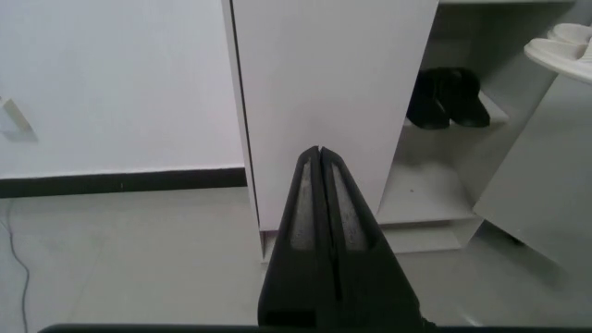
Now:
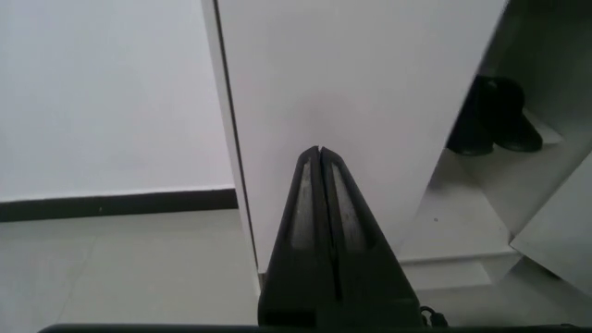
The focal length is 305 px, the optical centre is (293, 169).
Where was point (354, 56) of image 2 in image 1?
[332, 48]
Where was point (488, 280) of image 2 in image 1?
[458, 244]
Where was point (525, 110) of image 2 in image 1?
[481, 94]
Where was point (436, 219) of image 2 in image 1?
[412, 189]
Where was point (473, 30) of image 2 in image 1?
[414, 30]
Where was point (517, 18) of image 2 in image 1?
[476, 20]
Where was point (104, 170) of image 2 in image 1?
[129, 150]
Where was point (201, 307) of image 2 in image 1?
[213, 264]
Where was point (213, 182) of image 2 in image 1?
[222, 161]
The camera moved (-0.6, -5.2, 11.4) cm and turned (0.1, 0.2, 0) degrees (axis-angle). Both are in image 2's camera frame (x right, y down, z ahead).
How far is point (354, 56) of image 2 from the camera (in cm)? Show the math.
Match in image 1: (332, 48)
Lens distortion: small
With the camera's turn undone = (332, 48) rotated by (-0.1, -0.2, 0) degrees = (331, 49)
Shift in x = 331 - 354 = -23 px
Pixels from centre = 331 - 293 = 38 px
Depth = (focal length · move right - pixels from centre · move ahead) / shift = (305 · (-0.6) - 38 · 11.4) / (-23) = (-183 - 433.2) / (-23) = -616.2 / (-23) = 26.8 cm
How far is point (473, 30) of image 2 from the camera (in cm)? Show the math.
Match in image 1: (414, 30)
Lens distortion: small
With the camera's turn undone = (414, 30) rotated by (-0.1, -0.2, 0) degrees = (413, 31)
Shift in x = 413 - 473 = -60 px
Pixels from centre = 413 - 293 = 120 px
Depth = (focal length · move right - pixels from centre · move ahead) / shift = (305 · (-0.6) - 120 · 11.4) / (-60) = (-183 - 1368) / (-60) = -1551 / (-60) = 25.9 cm
